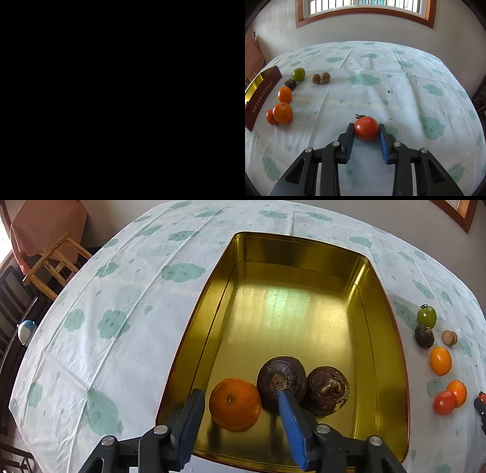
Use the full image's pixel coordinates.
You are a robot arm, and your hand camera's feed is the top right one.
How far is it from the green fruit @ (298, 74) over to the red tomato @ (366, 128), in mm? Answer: 206 mm
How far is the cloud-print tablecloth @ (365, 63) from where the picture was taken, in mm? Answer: 247 mm
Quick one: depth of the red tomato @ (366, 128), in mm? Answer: 99 mm
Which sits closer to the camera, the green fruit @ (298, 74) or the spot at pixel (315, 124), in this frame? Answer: the spot at pixel (315, 124)
